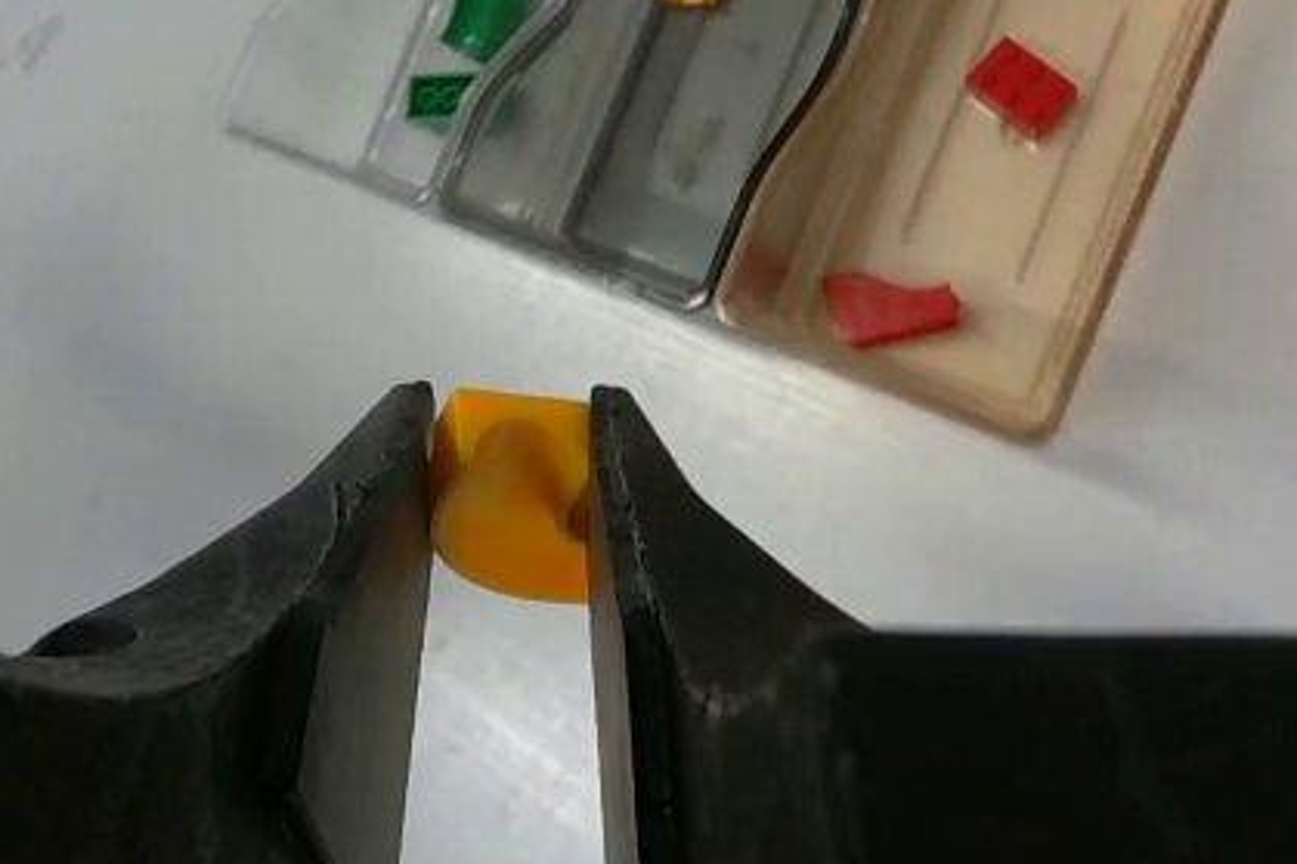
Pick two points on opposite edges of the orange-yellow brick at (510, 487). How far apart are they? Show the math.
Real size ~ 2.3 cm
Endpoints: (507, 594), (513, 395)
Size in the image = sqrt((513 - 507)**2 + (594 - 395)**2) = 199 px
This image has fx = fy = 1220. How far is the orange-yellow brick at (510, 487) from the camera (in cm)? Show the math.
Depth = focal length * real size / size in the image = 1220 * 2.3 / 199 = 14.1 cm
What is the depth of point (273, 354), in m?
0.411
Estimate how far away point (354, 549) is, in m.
0.094
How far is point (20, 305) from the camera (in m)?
0.462
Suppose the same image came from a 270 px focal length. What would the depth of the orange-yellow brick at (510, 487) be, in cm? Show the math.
Depth = focal length * real size / size in the image = 270 * 2.3 / 199 = 3.1 cm
